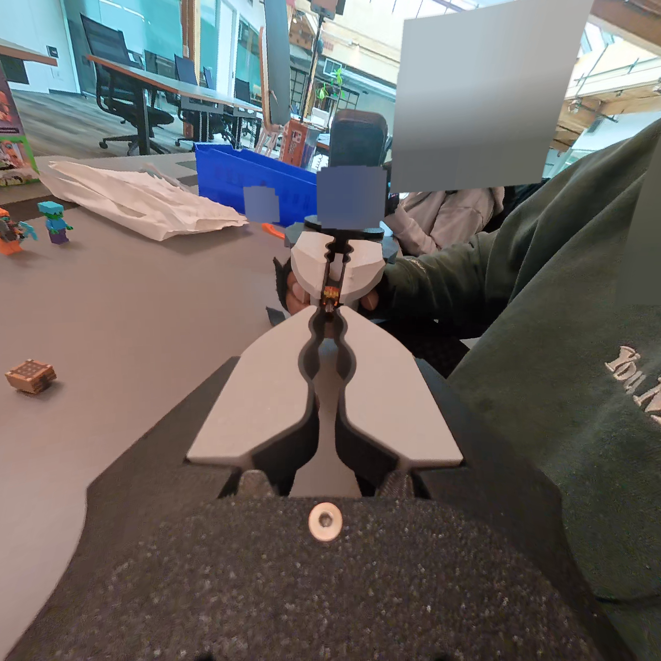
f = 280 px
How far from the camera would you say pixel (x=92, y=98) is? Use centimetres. 457.3 centimetres
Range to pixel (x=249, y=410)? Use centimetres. 7.4 centimetres
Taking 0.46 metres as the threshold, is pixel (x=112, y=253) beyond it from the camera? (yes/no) No
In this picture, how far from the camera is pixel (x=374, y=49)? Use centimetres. 482.6 centimetres
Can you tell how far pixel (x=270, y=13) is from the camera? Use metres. 0.793 metres
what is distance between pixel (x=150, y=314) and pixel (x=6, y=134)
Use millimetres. 377 millimetres
